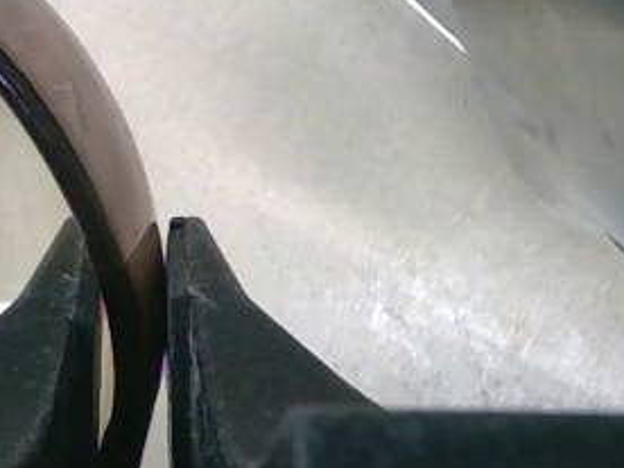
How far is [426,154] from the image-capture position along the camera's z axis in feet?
0.881

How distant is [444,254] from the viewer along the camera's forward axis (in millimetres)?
267

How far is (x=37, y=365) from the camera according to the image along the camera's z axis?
0.286 feet

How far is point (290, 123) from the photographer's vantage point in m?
0.296

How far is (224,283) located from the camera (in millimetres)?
113

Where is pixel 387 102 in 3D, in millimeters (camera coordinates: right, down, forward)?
(20, -36, 275)

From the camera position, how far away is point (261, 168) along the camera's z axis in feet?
0.998

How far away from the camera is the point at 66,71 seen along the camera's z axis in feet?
0.379

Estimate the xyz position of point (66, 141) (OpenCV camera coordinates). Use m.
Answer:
(-0.028, -0.010, 0.107)

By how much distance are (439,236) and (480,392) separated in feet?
0.132

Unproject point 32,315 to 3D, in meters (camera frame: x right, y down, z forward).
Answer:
(-0.029, 0.008, 0.100)

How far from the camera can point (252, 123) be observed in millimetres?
305

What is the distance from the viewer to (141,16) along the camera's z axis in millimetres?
335
